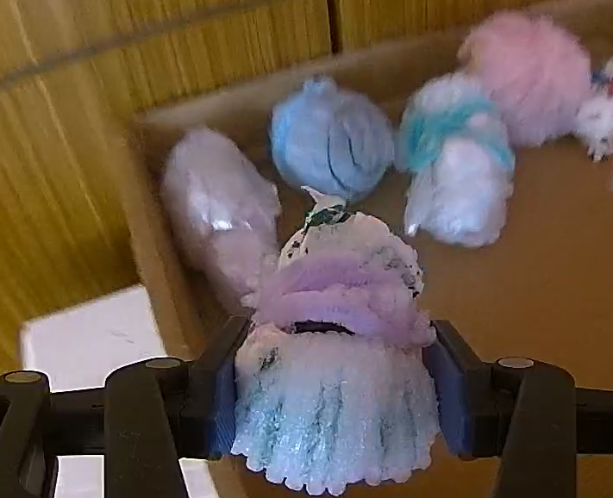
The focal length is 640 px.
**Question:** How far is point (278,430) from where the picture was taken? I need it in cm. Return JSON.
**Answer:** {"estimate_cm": 11.6}

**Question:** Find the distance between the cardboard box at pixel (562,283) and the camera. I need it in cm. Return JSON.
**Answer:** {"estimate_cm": 25.2}

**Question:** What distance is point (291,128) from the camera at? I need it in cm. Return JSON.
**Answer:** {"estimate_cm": 26.0}

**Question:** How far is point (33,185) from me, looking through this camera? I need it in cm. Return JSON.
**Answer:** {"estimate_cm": 28.5}

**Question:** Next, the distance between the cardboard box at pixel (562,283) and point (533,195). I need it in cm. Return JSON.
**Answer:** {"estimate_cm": 5.1}

